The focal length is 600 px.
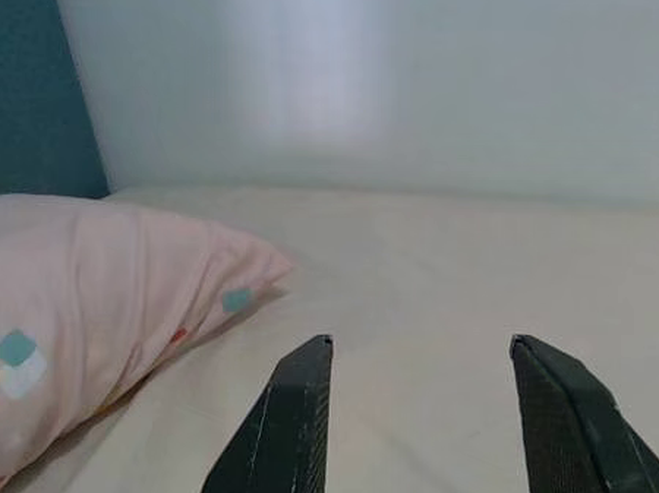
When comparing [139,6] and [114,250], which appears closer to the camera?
[114,250]

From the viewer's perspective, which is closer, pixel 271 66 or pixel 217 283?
pixel 217 283

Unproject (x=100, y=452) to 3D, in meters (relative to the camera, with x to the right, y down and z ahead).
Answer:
(-0.178, 0.161, 0.462)

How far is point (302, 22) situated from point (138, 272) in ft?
1.658

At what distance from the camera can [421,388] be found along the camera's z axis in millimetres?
481

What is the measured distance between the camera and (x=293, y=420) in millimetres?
79

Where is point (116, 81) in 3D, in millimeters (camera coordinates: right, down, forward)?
(-342, -265, 993)

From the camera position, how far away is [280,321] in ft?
1.972

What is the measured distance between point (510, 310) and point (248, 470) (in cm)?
53.0

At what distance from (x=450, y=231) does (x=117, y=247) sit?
406mm

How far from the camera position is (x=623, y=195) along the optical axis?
2.634 feet

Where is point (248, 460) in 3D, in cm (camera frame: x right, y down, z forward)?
(-1.0, 2.7, 7.5)

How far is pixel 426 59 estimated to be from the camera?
0.831 metres

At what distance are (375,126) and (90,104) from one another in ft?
1.593

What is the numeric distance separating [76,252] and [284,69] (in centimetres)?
50.3

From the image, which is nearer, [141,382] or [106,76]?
[141,382]

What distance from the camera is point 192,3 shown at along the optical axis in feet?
2.978

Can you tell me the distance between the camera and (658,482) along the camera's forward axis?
6.8 cm

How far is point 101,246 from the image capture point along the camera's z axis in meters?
0.517

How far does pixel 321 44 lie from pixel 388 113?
5.40 inches

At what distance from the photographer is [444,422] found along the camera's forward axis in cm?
44.4
